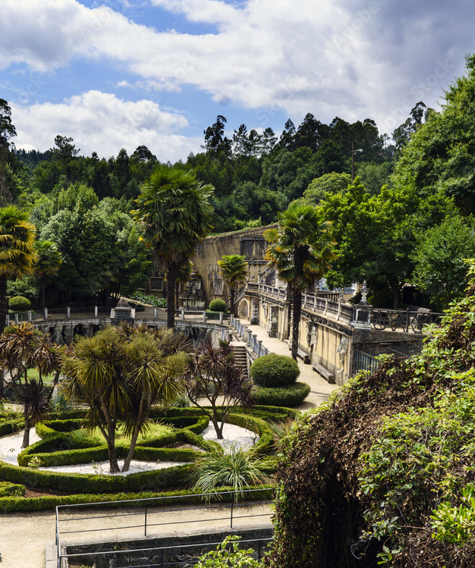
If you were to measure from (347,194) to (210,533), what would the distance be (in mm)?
22269

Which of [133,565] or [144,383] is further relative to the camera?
[144,383]

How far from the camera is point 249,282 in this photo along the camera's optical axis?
2178 inches

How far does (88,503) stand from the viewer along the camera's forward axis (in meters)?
15.3

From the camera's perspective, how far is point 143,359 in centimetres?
1715

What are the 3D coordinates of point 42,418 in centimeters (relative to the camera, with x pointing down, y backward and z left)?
(499, -2023, 721)

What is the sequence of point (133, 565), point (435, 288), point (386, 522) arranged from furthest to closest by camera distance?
point (435, 288)
point (133, 565)
point (386, 522)

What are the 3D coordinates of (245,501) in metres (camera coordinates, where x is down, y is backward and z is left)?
(6.34, -15.75, -0.25)

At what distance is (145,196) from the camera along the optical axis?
29428mm

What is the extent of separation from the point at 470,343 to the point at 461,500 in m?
3.53

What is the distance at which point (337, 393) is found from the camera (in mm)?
7879

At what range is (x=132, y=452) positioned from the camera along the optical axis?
18.0 meters

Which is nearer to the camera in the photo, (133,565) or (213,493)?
(133,565)

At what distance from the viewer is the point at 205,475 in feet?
53.7

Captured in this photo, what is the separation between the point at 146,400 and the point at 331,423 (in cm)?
1101

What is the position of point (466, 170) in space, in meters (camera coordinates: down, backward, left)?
(-6.77, -30.34, -13.64)

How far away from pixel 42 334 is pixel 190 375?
7060 millimetres

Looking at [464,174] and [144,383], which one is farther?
[464,174]

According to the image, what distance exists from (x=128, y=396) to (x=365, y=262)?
17.5 meters

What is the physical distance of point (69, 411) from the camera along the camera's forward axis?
932 inches

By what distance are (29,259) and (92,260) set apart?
18506 mm

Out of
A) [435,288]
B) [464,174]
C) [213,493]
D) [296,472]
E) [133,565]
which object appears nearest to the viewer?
[296,472]

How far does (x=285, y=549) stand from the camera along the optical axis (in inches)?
284
